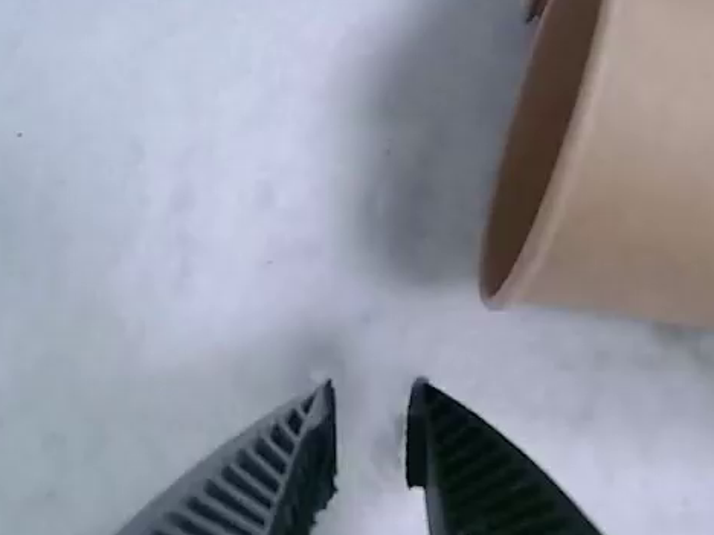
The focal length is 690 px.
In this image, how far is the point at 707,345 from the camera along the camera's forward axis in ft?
0.459

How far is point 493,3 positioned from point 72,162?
0.102 meters

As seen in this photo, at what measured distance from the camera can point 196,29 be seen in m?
0.161

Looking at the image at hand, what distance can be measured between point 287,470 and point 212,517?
14mm

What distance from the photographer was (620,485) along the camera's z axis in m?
0.132

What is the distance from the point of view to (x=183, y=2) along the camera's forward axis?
0.163 metres

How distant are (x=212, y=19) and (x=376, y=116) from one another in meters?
0.045

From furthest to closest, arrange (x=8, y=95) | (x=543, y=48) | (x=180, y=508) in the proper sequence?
(x=8, y=95)
(x=543, y=48)
(x=180, y=508)

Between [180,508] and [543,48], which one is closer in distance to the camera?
[180,508]

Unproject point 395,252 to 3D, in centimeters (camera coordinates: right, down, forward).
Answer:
(0.8, -0.3, 14.6)

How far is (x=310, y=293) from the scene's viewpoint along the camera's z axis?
5.65 inches

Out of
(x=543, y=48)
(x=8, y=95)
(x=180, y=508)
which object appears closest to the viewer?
(x=180, y=508)

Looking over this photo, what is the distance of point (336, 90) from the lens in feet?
0.514

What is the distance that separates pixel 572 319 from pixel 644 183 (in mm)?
54

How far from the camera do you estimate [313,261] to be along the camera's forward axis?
14.5 centimetres

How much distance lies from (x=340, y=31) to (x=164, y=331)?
0.259 ft

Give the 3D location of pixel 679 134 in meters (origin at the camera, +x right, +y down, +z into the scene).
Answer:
(0.042, -0.017, 0.091)

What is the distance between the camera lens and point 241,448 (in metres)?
0.113

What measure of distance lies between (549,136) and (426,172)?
0.028 metres

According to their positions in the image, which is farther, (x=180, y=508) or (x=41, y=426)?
(x=41, y=426)

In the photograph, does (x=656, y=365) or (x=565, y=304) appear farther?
(x=656, y=365)

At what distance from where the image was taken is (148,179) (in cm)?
15.1

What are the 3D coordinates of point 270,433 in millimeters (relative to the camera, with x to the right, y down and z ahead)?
(-15, 28, 119)
